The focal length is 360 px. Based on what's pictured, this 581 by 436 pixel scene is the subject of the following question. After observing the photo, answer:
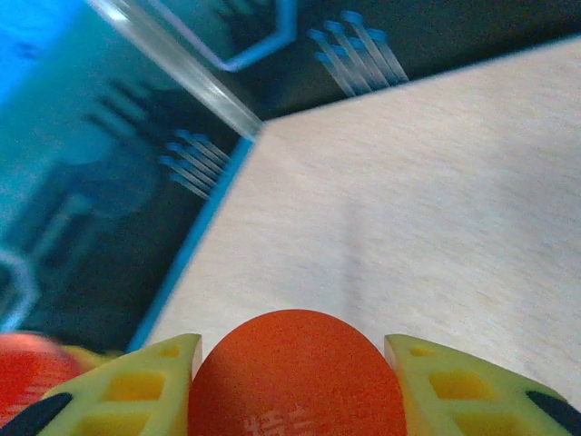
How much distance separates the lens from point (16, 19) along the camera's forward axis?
60.9 cm

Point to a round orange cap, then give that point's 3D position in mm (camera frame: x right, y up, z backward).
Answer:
(295,377), at (1, -34, -78)

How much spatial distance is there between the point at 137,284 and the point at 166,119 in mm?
364

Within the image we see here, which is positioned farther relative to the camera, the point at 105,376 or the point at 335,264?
the point at 335,264

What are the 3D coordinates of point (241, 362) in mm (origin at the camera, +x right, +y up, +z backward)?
(-11, -33, -82)

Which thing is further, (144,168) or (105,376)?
(144,168)

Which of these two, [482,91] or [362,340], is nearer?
[362,340]

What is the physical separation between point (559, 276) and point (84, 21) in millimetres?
842

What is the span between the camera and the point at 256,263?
0.577 meters

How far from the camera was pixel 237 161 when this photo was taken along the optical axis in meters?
0.888

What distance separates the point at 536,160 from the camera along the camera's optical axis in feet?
1.144

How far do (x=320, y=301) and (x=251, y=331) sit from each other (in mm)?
365

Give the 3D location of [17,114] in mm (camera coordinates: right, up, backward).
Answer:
(-477, 186, -612)

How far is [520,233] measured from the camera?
0.323 metres

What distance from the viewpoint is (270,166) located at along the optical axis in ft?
2.350

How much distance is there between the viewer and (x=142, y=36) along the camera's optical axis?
0.723 metres

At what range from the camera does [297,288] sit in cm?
48.3
